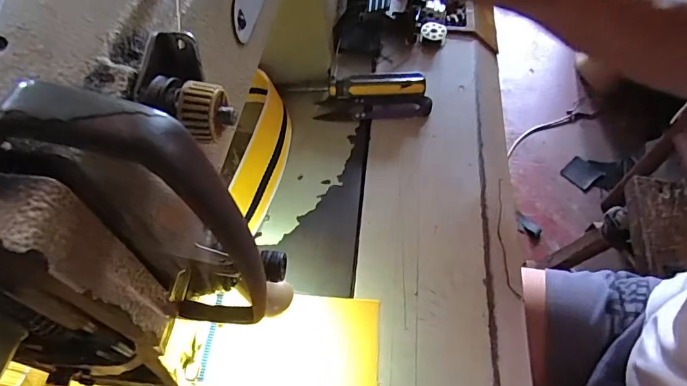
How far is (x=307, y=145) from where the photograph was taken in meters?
0.375

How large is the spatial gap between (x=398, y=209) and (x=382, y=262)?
51 mm

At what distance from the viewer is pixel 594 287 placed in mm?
463

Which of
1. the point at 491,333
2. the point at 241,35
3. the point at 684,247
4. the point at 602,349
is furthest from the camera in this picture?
the point at 684,247

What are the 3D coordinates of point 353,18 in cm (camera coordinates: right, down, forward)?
(1.1, -16.9, 43.5)

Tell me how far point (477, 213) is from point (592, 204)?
1090 mm

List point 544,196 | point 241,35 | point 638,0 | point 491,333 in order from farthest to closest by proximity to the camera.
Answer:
point 544,196 > point 638,0 > point 491,333 > point 241,35

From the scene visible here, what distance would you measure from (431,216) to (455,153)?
65 mm

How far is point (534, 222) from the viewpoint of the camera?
3.992 ft

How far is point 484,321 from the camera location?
0.287 meters

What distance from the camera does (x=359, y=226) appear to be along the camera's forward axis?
328 mm

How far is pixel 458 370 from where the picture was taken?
10.64 inches

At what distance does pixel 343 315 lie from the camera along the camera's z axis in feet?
0.951

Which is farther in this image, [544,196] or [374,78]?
[544,196]

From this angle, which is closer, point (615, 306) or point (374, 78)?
point (374, 78)

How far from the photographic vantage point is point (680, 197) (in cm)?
69.9

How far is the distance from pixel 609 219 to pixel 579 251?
0.327 feet

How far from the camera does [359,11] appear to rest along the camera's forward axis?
0.431 metres

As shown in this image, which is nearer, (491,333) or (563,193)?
(491,333)

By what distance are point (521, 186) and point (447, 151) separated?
1.015m

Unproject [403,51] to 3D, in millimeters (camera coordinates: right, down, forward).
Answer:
(60, -140, 440)

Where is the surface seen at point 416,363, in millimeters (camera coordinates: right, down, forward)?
(46, 107, 271)

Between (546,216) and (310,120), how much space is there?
3.397 feet
